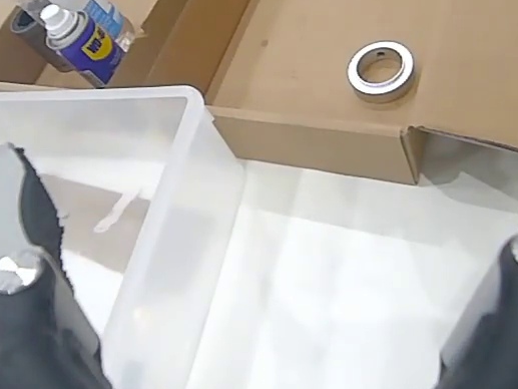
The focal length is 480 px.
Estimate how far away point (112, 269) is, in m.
0.374
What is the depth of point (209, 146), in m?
0.309
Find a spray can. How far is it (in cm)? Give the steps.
Location: (73, 34)
Opposite edges: (44, 8), (114, 70)
Size in pixels = sqrt((114 - 44)^2 + (70 - 8)^2) = 94 px
Physical size: about 7.7 cm
Distance from the camera = focal length * physical size / size in pixels = 480 * 7.7 / 94 = 39.3 cm
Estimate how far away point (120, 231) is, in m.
0.391
